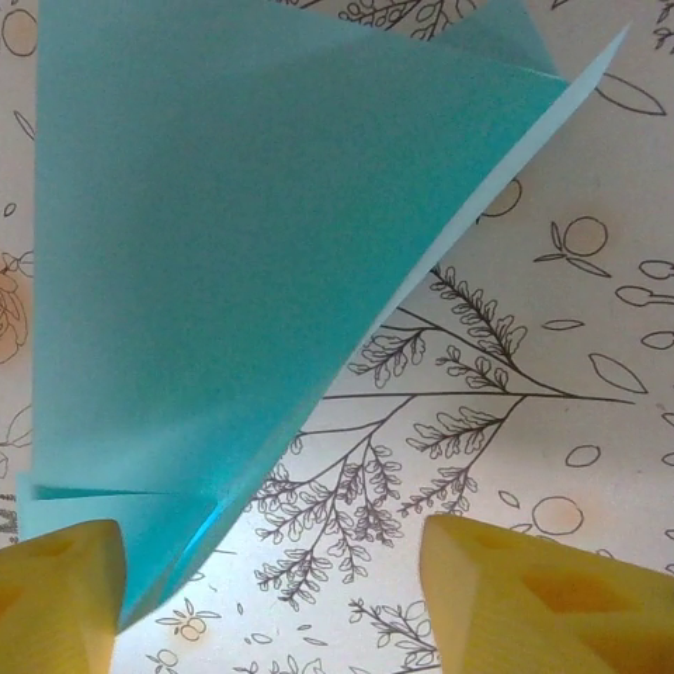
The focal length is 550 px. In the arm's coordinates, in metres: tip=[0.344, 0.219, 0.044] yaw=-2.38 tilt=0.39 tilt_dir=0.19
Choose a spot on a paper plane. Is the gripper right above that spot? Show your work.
Paper plane: pixel (219, 267)
Going straight down, the gripper lands at: (316, 467)
Error right in the picture ≈ -0.019 m
Error up in the picture ≈ 0.043 m
Picture right, in the arm's axes = (cos(yaw), sin(yaw)) = (cos(-2.38), sin(-2.38)) = (-0.724, -0.690)
Picture up, in the arm's axes = (-sin(yaw), cos(yaw)) = (0.690, -0.724)
Move = error right · picture right + error up · picture up = -0.019 · (-0.724, -0.690) + 0.043 · (0.690, -0.724) = (0.043, -0.018) m
Target = tip + move = (0.344, 0.219) + (0.043, -0.018) = (0.387, 0.201) m
Distance to move = √(0.043² + (-0.018)²) = 0.047 m
Lined up (within 0.02 m)? 0.047 ≥ 0.02, so no
